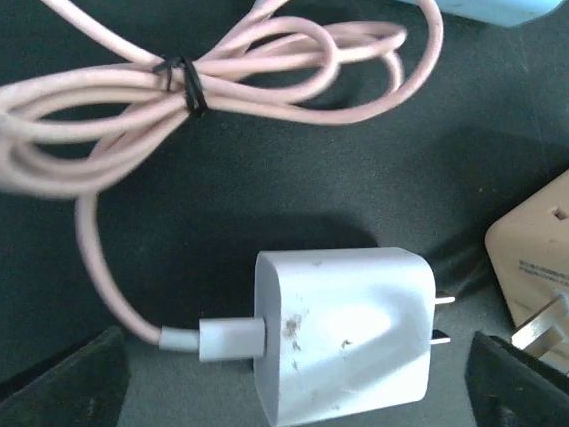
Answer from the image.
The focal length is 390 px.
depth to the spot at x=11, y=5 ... 8.9 cm.
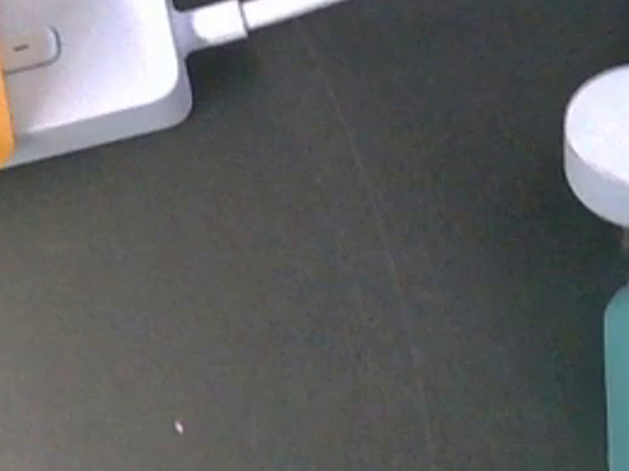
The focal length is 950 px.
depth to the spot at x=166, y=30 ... 23.1 cm.
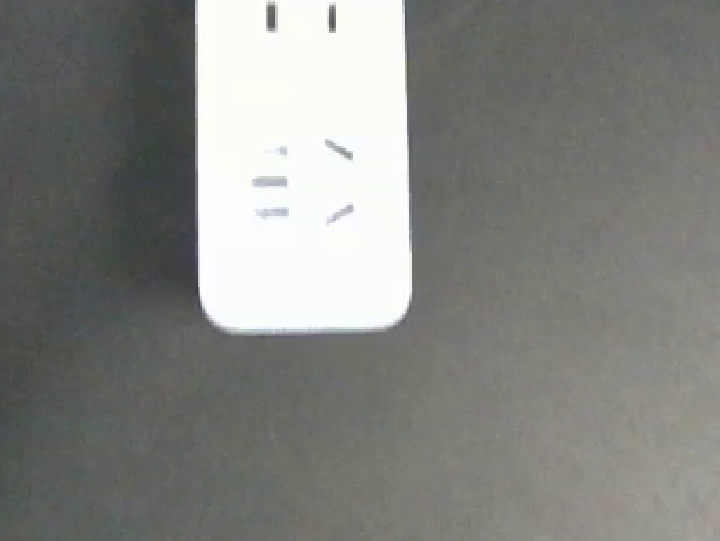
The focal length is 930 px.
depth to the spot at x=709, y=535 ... 22.8 cm.
